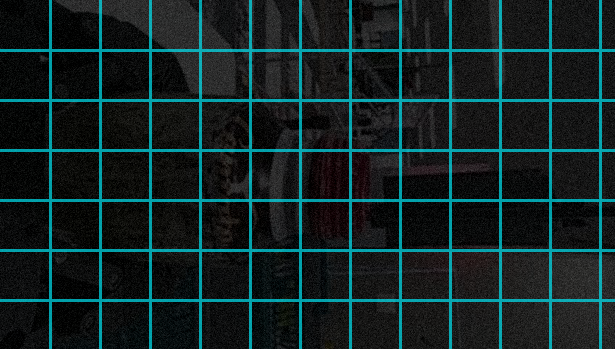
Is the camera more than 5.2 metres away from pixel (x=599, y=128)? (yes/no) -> no
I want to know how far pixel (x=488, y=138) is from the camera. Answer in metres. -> It's 4.30 metres away.
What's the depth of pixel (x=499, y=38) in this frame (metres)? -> Approximately 4.09 metres.
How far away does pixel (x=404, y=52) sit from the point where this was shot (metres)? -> 6.13 metres.
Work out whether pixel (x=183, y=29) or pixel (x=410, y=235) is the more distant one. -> Pixel (x=410, y=235) lies farther out.
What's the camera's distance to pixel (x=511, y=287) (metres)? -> About 2.00 metres.
